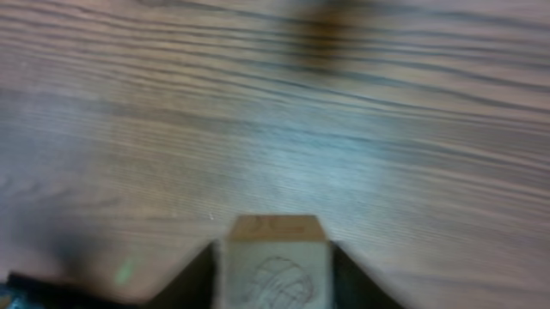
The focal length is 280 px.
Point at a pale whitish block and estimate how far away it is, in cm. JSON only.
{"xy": [276, 263], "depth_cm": 7.7}
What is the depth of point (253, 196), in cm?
19.3
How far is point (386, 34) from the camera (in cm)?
12.0
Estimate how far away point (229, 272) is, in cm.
7.8
